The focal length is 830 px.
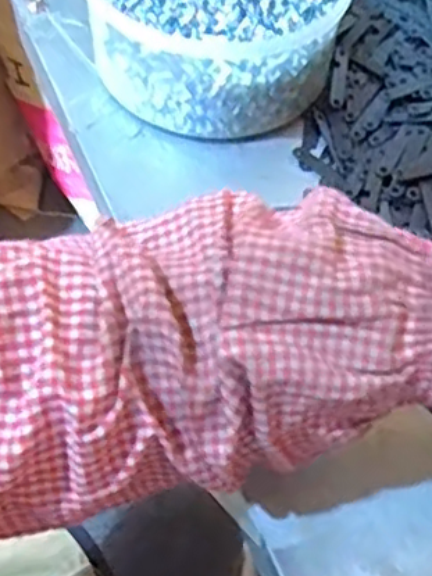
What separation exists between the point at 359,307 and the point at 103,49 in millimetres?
271

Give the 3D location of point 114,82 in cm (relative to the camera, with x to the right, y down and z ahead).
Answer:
(-5.7, -11.5, 48.4)

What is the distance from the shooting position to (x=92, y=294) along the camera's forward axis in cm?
29.0

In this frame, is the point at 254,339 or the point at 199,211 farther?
the point at 199,211

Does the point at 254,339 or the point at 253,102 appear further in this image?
the point at 253,102

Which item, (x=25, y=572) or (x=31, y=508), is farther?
(x=25, y=572)

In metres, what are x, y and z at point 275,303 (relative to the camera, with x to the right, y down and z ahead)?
(0.020, 0.005, 0.277)

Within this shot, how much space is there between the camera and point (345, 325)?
0.28 metres

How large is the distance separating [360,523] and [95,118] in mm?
282

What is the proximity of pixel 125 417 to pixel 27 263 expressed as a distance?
0.207ft

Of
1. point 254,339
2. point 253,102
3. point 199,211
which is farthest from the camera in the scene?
point 253,102

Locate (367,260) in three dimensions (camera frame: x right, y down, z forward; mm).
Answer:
(53, -9, 287)

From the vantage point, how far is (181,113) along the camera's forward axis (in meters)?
0.47

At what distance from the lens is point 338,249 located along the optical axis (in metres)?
0.29

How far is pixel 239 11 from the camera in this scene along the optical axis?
0.48 meters

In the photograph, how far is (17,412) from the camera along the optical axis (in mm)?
279

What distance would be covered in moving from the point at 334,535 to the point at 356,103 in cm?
26.9

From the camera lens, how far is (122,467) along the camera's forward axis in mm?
294

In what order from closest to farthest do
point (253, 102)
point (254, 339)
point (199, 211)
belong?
point (254, 339) → point (199, 211) → point (253, 102)

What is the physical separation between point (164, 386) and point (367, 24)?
1.135 ft

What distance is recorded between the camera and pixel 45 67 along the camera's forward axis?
0.54 meters

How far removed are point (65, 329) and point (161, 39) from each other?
24.3 cm

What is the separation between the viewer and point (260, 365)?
26.8cm
